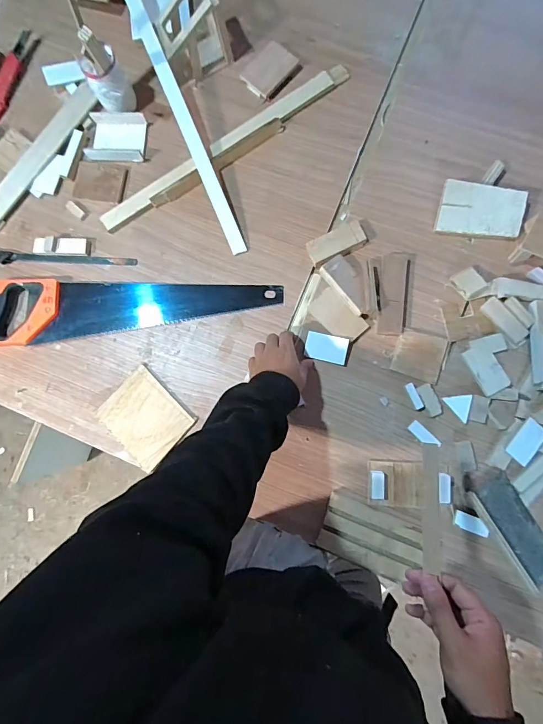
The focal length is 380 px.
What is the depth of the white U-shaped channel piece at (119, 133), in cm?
69.7
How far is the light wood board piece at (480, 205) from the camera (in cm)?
62.1
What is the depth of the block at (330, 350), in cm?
63.1
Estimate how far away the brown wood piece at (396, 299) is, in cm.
62.7
